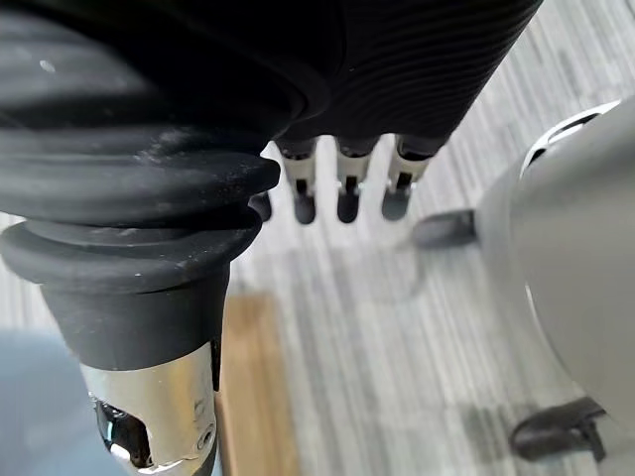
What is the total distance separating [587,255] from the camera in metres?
0.189

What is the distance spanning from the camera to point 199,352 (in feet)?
0.254

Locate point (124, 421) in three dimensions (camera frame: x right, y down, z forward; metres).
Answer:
(-0.049, 0.044, 0.079)

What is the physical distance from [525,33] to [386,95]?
2.343ft

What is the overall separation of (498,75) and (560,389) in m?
0.560

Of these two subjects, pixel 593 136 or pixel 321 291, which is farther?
pixel 321 291

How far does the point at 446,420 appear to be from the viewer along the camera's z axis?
546mm

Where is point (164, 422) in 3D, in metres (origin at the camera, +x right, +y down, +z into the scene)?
(-0.041, 0.048, 0.085)

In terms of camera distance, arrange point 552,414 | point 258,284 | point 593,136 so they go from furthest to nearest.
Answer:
point 258,284 > point 552,414 > point 593,136

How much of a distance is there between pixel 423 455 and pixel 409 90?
659 millimetres

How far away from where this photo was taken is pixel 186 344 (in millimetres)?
71

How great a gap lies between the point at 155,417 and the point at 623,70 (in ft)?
2.635

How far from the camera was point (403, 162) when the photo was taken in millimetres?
127

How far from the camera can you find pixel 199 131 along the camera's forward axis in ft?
0.170

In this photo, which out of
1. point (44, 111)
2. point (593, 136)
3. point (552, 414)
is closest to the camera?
point (44, 111)

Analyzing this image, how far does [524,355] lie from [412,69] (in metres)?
0.597

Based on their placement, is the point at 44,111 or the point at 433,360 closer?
the point at 44,111

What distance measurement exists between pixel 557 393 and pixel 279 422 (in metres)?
0.494

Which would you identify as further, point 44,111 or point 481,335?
point 481,335

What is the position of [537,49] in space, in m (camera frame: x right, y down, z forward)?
(0.414, -0.377, 0.545)

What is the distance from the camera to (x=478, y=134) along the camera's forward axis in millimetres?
557

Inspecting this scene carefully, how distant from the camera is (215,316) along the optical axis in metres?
0.075

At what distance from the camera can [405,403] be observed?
0.570m
